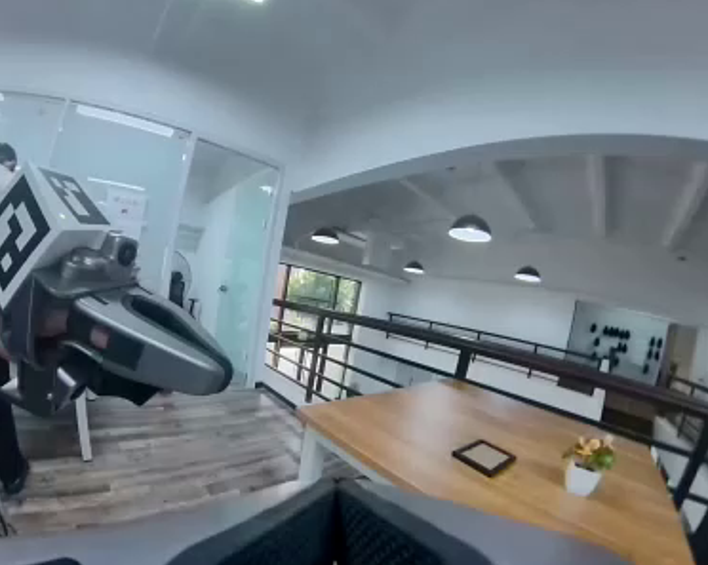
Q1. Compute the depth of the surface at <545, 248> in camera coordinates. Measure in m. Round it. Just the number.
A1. 5.4

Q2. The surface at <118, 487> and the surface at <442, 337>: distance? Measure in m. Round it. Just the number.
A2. 2.0

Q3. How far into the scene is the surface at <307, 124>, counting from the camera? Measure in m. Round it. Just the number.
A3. 3.0

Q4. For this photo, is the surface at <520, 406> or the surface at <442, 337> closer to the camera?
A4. surface at <520, 406>

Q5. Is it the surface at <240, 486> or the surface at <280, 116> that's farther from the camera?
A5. surface at <280, 116>

